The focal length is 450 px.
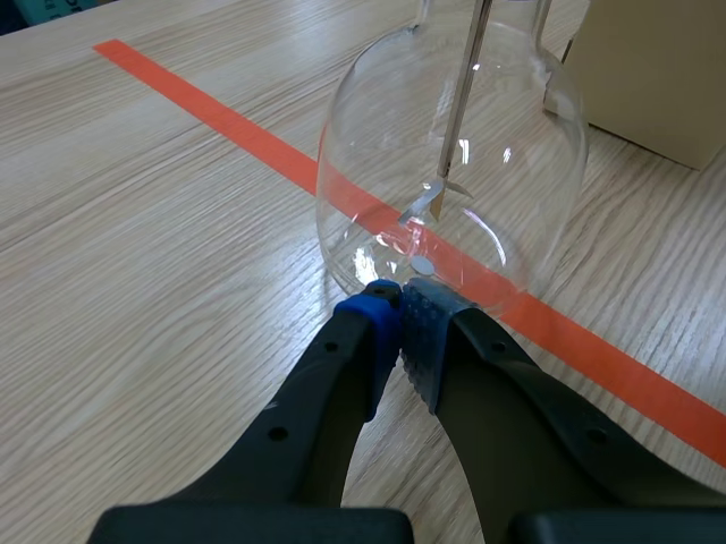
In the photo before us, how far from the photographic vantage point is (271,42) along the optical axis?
0.325 m

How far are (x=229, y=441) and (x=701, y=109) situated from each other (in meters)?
0.276

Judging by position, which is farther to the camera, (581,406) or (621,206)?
(621,206)

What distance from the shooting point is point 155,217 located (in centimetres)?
21.5

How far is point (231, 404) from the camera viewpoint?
0.160 meters

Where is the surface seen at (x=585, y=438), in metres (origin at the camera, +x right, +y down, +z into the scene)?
(0.033, 0.023, 0.066)

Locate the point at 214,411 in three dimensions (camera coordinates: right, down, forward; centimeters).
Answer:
(-5.4, 4.6, 15.8)

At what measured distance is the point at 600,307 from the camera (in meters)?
0.190

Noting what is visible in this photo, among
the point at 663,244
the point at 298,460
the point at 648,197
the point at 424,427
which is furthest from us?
the point at 648,197

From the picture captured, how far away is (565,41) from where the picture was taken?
0.337 m

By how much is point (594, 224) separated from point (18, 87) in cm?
35.3

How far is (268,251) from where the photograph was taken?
20.4cm

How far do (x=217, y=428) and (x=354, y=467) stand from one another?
0.049m

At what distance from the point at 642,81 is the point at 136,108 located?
0.291 meters

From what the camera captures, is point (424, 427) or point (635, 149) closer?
point (424, 427)

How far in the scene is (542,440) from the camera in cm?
7.1

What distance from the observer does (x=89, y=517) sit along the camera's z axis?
13.6 centimetres

